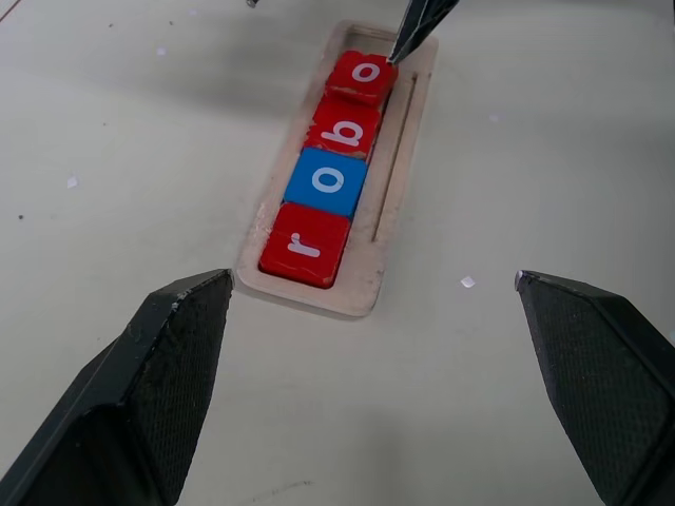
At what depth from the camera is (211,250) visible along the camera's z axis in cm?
17.7

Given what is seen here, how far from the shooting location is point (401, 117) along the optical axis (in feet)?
0.69

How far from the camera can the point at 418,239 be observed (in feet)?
0.60

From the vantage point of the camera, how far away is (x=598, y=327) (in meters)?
0.07

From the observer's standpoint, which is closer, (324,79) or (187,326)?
(187,326)

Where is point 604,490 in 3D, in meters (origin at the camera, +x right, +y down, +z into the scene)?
(0.045, 0.040, 0.069)

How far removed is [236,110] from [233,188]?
0.05m

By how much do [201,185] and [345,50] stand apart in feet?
0.37

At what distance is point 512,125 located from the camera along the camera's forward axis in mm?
212

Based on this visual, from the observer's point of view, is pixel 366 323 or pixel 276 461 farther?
pixel 366 323

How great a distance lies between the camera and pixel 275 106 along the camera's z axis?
211 mm

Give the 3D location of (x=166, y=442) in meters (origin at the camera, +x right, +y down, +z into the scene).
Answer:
(-0.028, 0.030, 0.066)

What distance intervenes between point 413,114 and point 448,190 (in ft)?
0.15

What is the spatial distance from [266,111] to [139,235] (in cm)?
8.7

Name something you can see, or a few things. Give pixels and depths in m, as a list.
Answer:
- wooden tray [391, 180]: 0.192 m

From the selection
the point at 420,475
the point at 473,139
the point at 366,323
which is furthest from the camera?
the point at 473,139

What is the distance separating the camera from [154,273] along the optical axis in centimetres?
17.2

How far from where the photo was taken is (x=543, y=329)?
0.292ft
